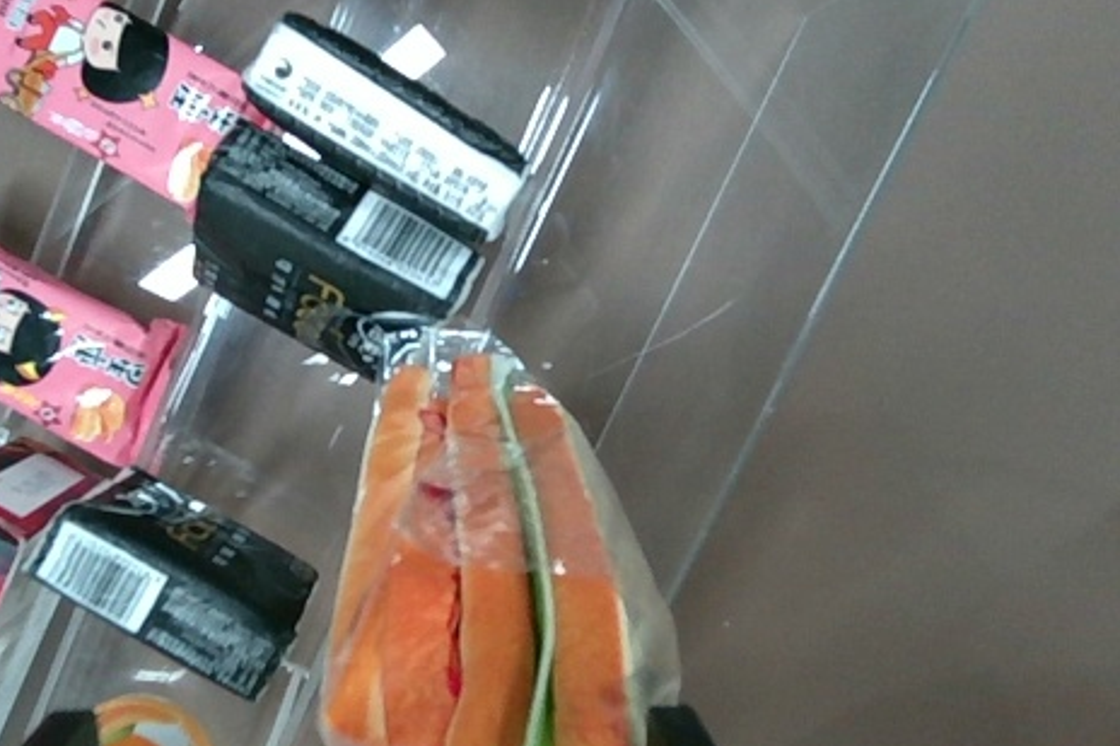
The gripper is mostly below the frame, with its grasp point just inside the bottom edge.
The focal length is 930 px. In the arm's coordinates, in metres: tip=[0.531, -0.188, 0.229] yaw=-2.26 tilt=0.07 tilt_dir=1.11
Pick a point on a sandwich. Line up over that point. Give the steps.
Sandwich: pixel (491, 612)
Spot straight below the gripper: (382, 716)
Gap right in the picture ≈ 0.019 m
Gap up in the picture ≈ 0.018 m
Picture right, in the arm's axes = (cos(yaw), sin(yaw)) = (cos(-2.26), sin(-2.26)) = (-0.636, -0.772)
Picture up, in the arm's axes = (-sin(yaw), cos(yaw)) = (0.772, -0.636)
Move = gap right * picture right + gap up * picture up = 0.019 * (-0.636, -0.772) + 0.018 * (0.772, -0.636) = (0.002, -0.026) m
Target = tip + move = (0.531, -0.188) + (0.002, -0.026) = (0.533, -0.214) m
Length of the move = sqrt(0.002^2 + (-0.026)^2) = 0.026 m
Lined up before moving (within 0.02 m)? 0.026 >= 0.02, so no
